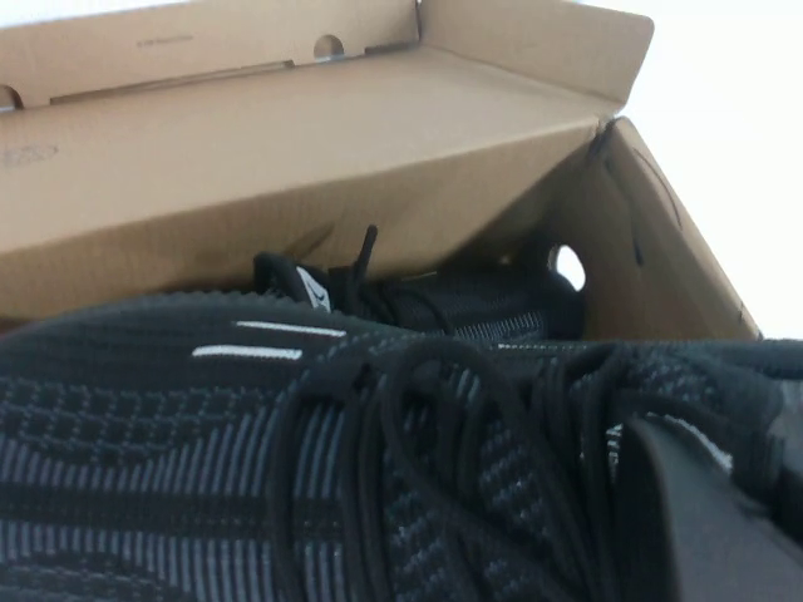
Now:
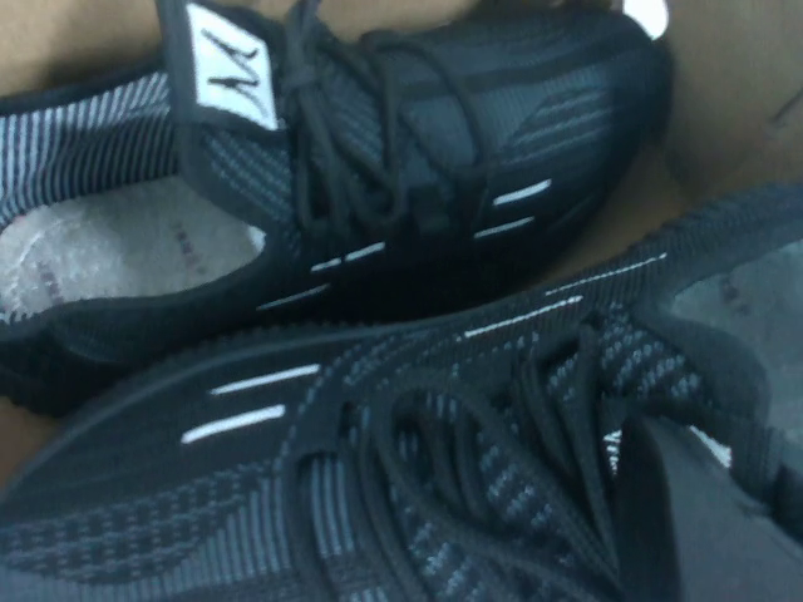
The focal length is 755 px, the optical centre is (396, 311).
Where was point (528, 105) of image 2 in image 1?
[493, 337]
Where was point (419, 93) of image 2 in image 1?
[421, 326]
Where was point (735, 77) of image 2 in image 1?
[635, 328]
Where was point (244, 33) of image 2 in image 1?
[315, 286]
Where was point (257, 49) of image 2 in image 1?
[322, 296]
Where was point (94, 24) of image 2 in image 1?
[202, 266]
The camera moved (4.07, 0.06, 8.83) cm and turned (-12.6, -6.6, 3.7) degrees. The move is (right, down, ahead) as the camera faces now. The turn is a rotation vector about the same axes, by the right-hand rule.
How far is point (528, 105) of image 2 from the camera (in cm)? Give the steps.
In image 1: (493, 337)
Lens distortion: small
Corrected for the turn = (493, 337) rotated by (12.6, 6.6, -3.7) degrees = (582, 158)
Disparity in x = 582 - 528 = 54 px
Pixels from centre = 582 - 396 = 186 px
Depth = (focal length * move right - pixels from centre * move ahead) / disparity = (755 * 4.07 - 186 * 8.83) / 54 = (3072.85 - 1642.38) / 54 = 1430.47 / 54 = 26.5 cm
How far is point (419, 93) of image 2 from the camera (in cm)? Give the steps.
In image 1: (421, 326)
Lens distortion: small
Corrected for the turn = (421, 326) rotated by (12.6, 6.6, -3.7) degrees = (506, 152)
Disparity in x = 506 - 419 = 87 px
Pixels from centre = 506 - 396 = 110 px
Depth = (focal length * move right - pixels from centre * move ahead) / disparity = (755 * 4.07 - 110 * 8.83) / 87 = (3072.85 - 971.3) / 87 = 2101.55 / 87 = 24.2 cm
